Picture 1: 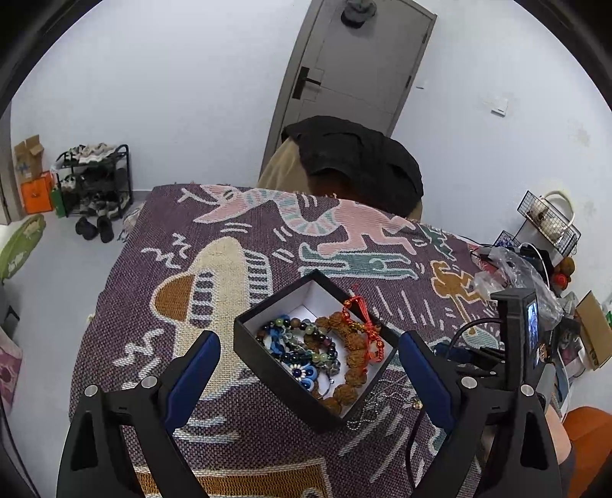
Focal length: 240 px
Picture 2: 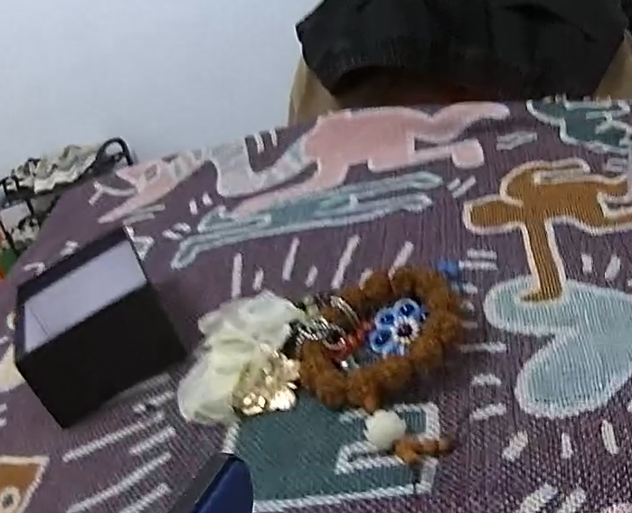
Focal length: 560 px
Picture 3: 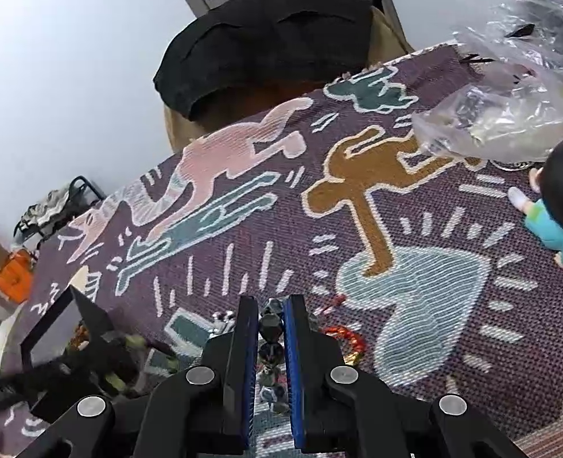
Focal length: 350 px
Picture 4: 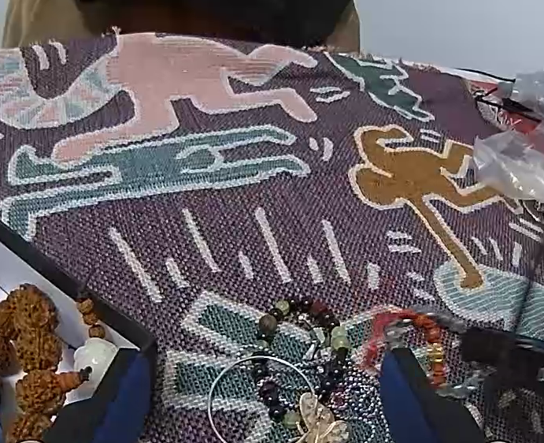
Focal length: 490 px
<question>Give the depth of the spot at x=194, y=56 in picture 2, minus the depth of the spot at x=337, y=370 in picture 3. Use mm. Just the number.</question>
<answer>1769</answer>
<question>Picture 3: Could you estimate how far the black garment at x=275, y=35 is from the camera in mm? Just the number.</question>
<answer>617</answer>
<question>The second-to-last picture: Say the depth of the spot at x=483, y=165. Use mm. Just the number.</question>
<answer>276</answer>
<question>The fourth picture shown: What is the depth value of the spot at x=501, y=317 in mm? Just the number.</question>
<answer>304</answer>
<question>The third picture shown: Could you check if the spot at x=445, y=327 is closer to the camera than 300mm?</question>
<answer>Yes</answer>
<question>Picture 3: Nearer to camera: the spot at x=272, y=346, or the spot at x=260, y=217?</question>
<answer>spot at x=272, y=346</answer>
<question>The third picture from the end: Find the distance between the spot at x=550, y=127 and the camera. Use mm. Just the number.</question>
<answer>503</answer>
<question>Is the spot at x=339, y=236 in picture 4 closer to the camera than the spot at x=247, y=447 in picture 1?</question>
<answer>No</answer>
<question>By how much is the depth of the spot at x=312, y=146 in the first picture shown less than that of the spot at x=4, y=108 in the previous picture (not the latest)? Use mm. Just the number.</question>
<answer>872</answer>
